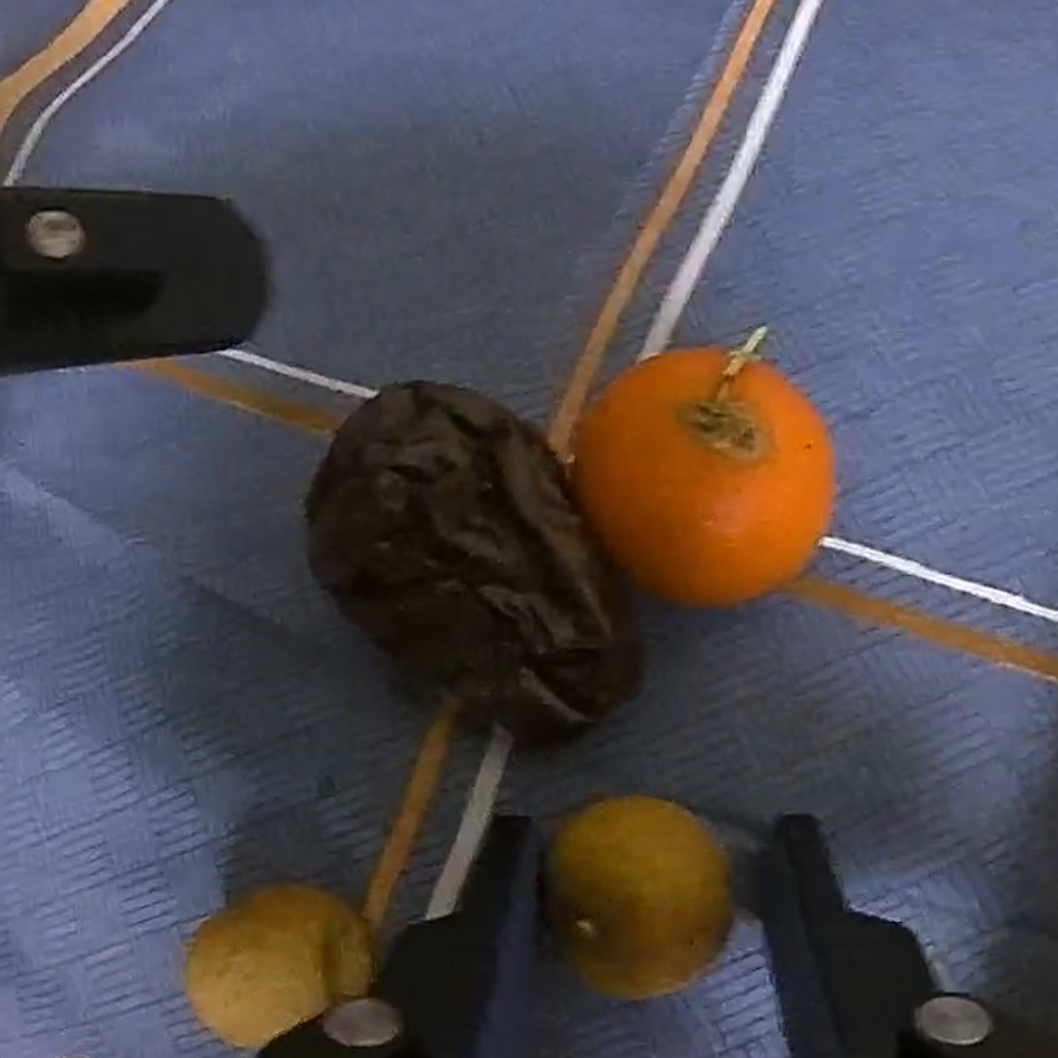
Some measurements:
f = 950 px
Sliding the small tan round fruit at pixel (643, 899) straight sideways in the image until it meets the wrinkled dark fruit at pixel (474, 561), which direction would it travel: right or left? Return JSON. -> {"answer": "left"}
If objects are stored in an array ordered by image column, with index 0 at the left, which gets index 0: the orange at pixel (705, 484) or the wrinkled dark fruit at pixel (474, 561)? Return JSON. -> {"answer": "the wrinkled dark fruit"}
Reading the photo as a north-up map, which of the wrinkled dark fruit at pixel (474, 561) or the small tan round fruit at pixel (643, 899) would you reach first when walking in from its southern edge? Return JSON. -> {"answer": "the small tan round fruit"}
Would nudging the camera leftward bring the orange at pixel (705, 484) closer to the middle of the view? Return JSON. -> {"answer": "no"}
